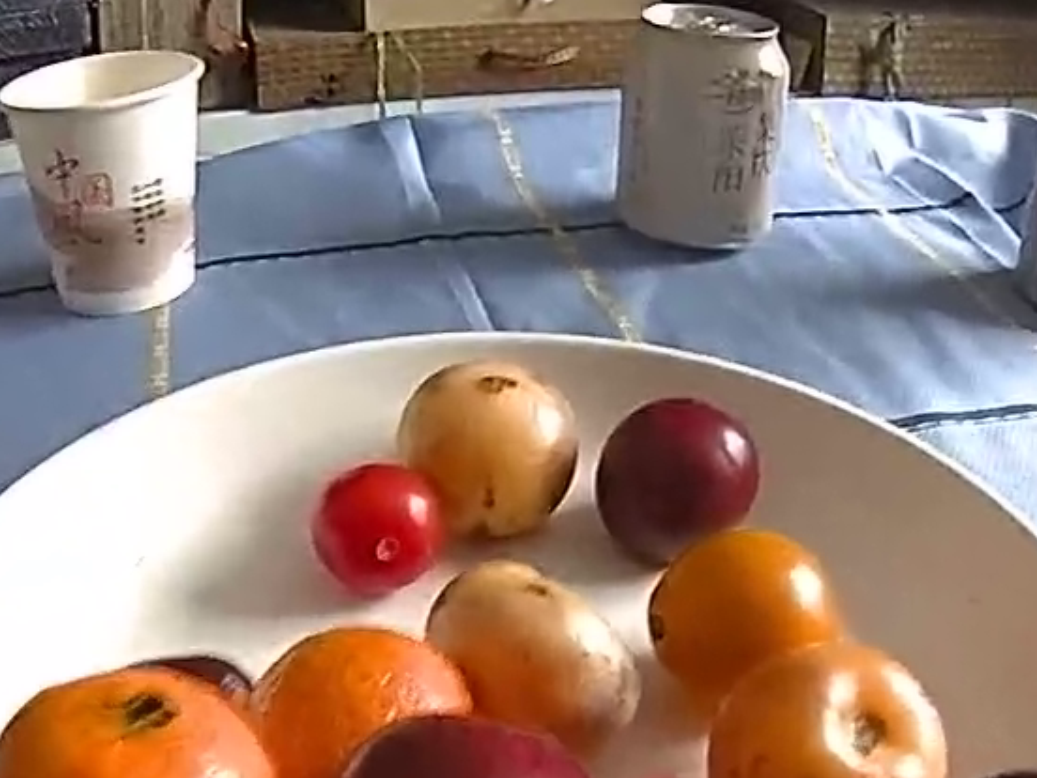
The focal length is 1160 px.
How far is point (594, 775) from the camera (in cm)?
23.0
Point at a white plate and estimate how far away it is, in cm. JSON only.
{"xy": [162, 534], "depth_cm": 27.3}
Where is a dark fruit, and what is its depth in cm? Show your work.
Pixel: (673, 474)
Endpoints: (600, 516), (746, 432)
Span in the image = √((746 - 600)² + (516 - 432)²) = 168 px
Real span ≈ 4.1 cm
Depth = focal length × real span / span in the image = 1160 × 4.1 / 168 = 28.3 cm
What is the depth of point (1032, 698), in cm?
22.4
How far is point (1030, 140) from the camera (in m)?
0.542
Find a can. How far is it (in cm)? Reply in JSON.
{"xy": [703, 85], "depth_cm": 39.9}
